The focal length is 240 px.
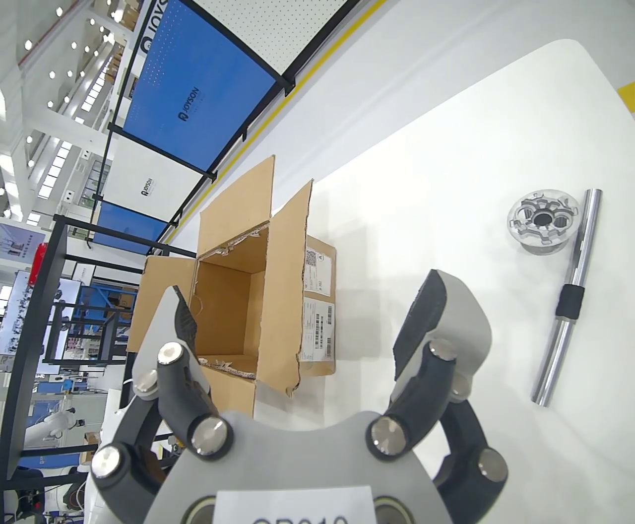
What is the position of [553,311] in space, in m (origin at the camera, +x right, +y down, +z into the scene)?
(0.258, 0.054, 0.238)

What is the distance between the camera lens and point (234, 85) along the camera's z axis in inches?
80.16

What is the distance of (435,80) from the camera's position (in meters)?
1.09

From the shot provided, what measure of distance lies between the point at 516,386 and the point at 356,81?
1.81 meters

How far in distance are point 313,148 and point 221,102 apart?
116.7 centimetres

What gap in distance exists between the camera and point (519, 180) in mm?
283

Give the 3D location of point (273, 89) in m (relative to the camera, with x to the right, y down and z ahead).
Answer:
(-0.338, -1.556, 2.126)

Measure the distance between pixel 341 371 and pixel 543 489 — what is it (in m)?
0.27

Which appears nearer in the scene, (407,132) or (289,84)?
(407,132)

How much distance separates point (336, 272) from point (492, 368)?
0.901 feet

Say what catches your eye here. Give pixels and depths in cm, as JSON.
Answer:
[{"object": "metal disc", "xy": [543, 224], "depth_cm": 21.5}, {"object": "metal rod", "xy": [569, 297], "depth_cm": 22.2}, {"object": "box", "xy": [247, 293], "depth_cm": 61.3}]

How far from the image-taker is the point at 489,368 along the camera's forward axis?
0.880 feet

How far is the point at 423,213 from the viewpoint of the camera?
1.197ft

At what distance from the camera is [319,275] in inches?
17.56

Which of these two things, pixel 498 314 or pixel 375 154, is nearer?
pixel 498 314

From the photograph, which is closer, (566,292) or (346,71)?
(566,292)

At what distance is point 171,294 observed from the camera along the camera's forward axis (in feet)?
0.35

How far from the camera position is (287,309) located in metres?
0.26
